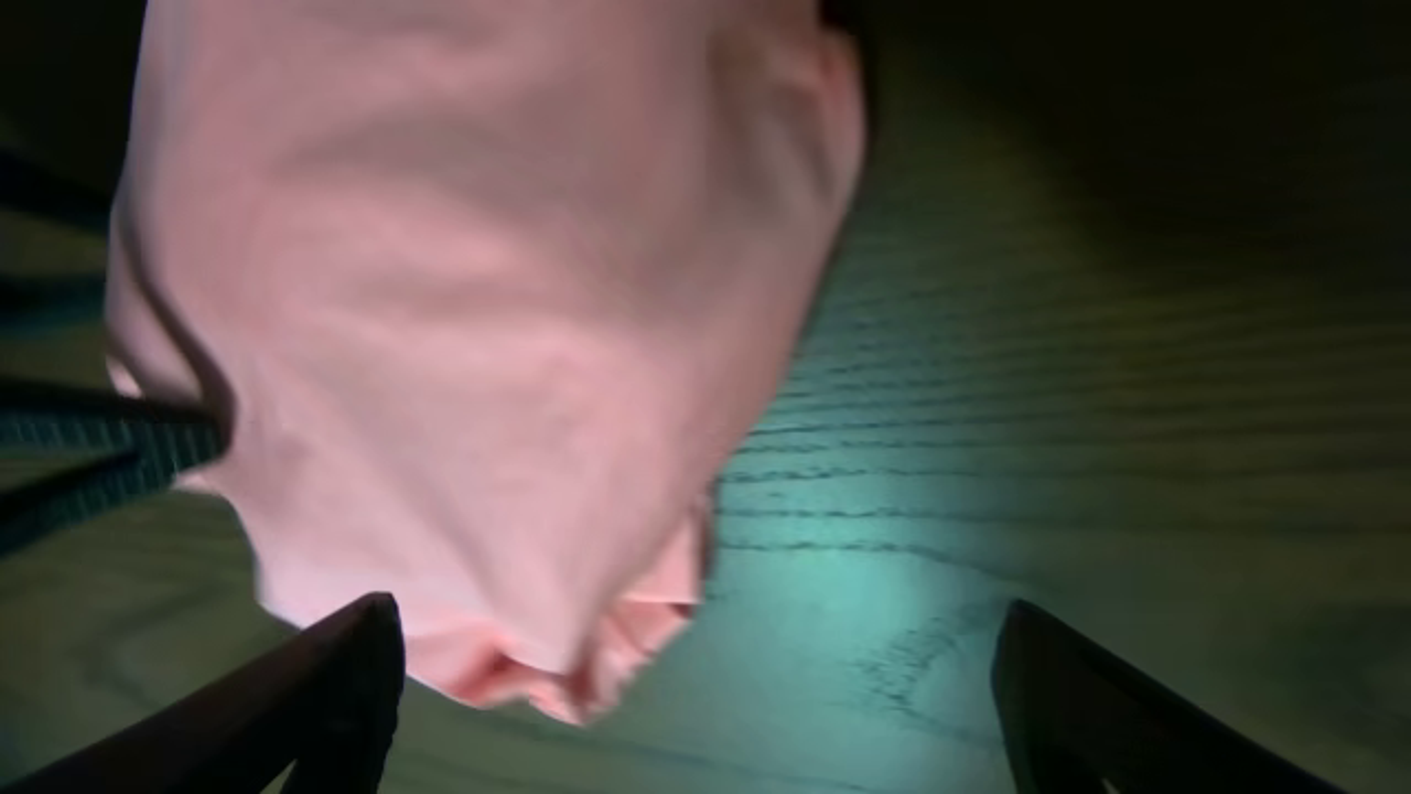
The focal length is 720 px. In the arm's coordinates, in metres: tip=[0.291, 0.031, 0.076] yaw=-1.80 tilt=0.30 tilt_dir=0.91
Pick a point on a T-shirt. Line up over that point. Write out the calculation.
T-shirt: pixel (486, 287)
Going straight down, the gripper lands at: (797, 432)
Error right in the picture ≈ -0.063 m
Error up in the picture ≈ 0.037 m
Picture right, in the arm's axes = (cos(yaw), sin(yaw)) = (cos(-1.80), sin(-1.80)) = (-0.227, -0.974)
Picture up, in the arm's axes = (-sin(yaw), cos(yaw)) = (0.974, -0.227)
Move = error right · picture right + error up · picture up = -0.063 · (-0.227, -0.974) + 0.037 · (0.974, -0.227) = (0.050, 0.053) m
Target = tip + move = (0.291, 0.031) + (0.050, 0.053) = (0.341, 0.084) m
Distance to move = √(0.050² + 0.053²) = 0.073 m
Lined up before the move (within 0.02 m)? 0.073 ≥ 0.02, so no
